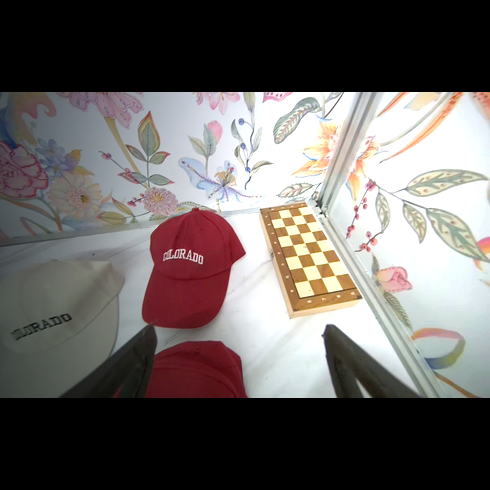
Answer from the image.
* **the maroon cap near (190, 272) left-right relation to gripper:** left
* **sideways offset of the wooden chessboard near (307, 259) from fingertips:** right 13.2 centimeters
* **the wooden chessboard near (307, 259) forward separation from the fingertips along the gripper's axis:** 22.3 centimeters
